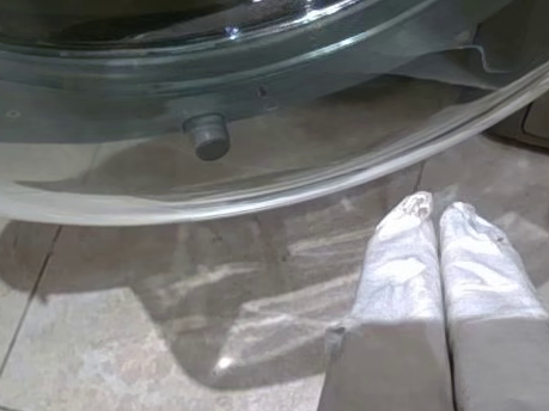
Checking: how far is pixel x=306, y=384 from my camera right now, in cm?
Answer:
around 72.0 cm
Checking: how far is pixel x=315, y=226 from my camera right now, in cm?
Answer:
around 78.8 cm
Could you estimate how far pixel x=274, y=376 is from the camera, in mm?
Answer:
around 726 mm
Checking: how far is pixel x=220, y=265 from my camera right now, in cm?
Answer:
around 77.9 cm
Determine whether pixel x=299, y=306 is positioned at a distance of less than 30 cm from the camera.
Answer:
no
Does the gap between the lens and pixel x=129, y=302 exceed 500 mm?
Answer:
yes
